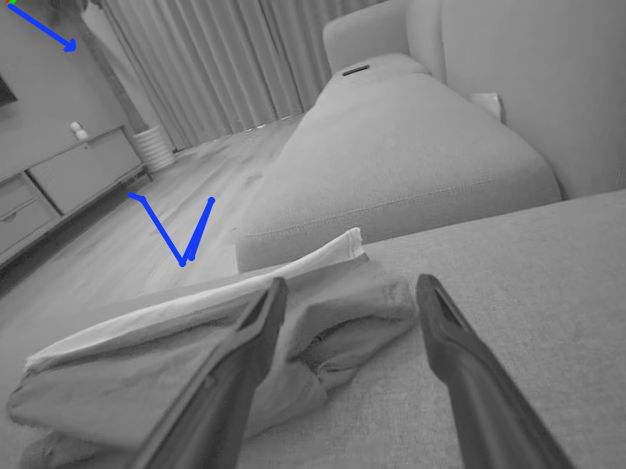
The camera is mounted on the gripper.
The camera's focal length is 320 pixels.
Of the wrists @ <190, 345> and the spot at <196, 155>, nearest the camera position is the wrists @ <190, 345>.
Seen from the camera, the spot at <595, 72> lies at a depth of 14.7 inches.
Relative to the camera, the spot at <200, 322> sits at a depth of 10.4 inches.
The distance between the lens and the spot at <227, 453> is 2.4 inches.
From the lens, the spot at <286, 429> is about 7.3 inches away.
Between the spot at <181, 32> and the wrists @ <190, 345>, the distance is 154.8 inches.
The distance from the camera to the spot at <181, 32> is 133.2 inches.
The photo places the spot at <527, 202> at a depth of 18.1 inches.
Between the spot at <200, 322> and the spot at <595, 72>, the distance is 21.0 inches.
